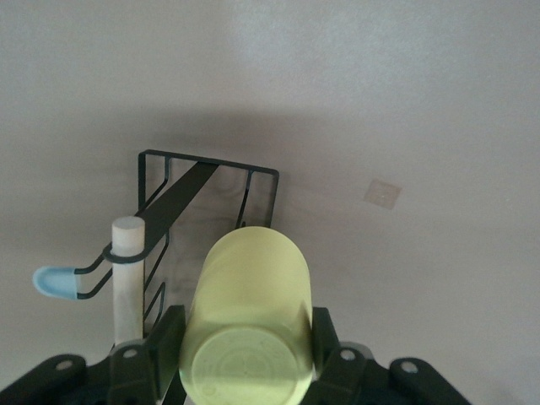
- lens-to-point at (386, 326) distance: 362 mm
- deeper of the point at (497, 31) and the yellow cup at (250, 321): the point at (497, 31)
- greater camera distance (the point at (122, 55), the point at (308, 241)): the point at (308, 241)
